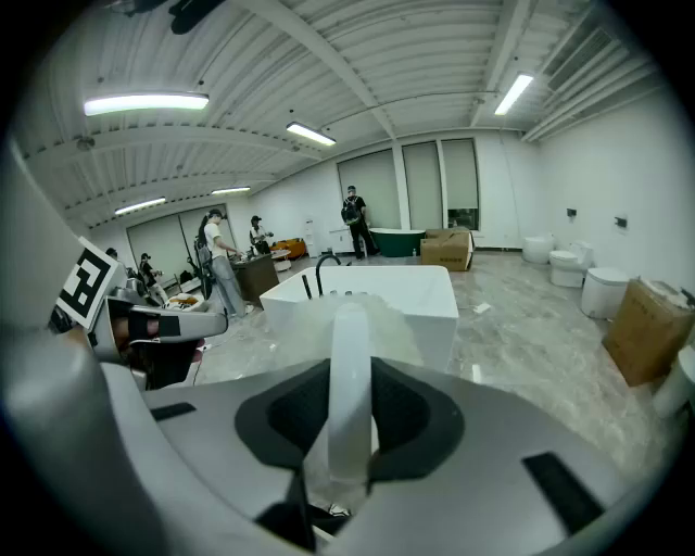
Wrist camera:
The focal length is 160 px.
Q: What's the range from the camera to pixel <232, 263>? Report lengths in meters. Round it. Leave out the unit.
A: 2.2
Q: Of pixel <396, 247> and pixel <216, 266>, which has the smaller depth?
A: pixel <216, 266>
Q: In this photo, does pixel <226, 212> lie less than 8 m from the point the shot was taken from? Answer yes or no.
A: yes
Q: Find which of pixel <333, 286> and pixel <279, 193> lies farther from the camera.
A: pixel <279, 193>
Q: What's the distance from my viewpoint to pixel <444, 290>? Report lengths in meters. Round it. Leave out the unit.
A: 1.0
Q: So how far is pixel <333, 286> from pixel <279, 193>? Report lengths in meters. Round it. Leave out the unit.
A: 5.0
Q: what is distance between pixel <216, 266> and pixel <396, 247>
Report lengths in meters. Round it. Leave out the unit.
A: 3.3
